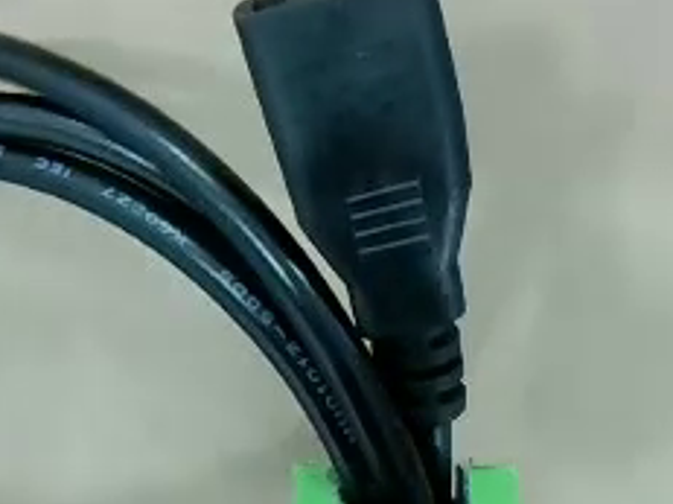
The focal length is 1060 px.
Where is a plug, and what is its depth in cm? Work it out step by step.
Location: (356, 141)
Edges: (303, 231), (471, 183)
Apparent size = √((471 − 303)² + (231 − 183)²) = 175 px
Physical size ≈ 2.0 cm
Depth = focal length × physical size ÷ apparent size = 1060 × 2.0 ÷ 175 = 12.1 cm
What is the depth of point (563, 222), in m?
0.214
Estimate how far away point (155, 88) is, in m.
0.196
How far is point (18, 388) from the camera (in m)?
0.220
